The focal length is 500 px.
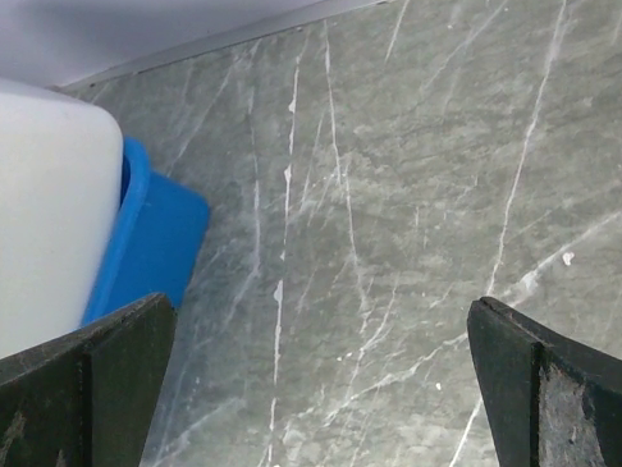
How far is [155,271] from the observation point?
1.667ft

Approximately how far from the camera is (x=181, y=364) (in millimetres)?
551

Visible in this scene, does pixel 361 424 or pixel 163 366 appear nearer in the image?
pixel 163 366

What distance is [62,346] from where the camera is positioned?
0.325 ft

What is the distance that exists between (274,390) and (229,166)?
0.24 metres

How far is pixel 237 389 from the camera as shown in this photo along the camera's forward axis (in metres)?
0.50

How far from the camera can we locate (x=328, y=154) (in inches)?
19.43

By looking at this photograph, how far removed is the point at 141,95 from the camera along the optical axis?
0.67 m

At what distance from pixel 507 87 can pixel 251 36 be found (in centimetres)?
30.4

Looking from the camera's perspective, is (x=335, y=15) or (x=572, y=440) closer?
(x=572, y=440)

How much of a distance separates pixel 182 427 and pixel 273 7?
464 millimetres

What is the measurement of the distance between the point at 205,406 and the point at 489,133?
384mm

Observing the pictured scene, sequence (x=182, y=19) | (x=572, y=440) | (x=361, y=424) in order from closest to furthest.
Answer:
(x=572, y=440) < (x=361, y=424) < (x=182, y=19)

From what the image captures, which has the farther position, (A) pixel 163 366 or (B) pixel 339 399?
(B) pixel 339 399

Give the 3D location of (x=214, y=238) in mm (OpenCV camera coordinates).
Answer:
(-105, 6, 555)

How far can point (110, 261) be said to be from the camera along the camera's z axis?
0.44 m

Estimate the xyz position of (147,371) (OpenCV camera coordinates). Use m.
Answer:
(-0.041, 0.035, 0.127)

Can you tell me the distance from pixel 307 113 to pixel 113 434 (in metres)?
0.44

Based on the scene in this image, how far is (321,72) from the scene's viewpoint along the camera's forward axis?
20.28 inches

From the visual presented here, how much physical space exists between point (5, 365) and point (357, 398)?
37.5 cm

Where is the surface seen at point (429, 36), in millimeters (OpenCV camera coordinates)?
(108, -180, 456)

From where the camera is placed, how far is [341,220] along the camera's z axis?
473mm

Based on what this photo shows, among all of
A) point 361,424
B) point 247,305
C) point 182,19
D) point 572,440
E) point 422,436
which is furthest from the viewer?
point 182,19
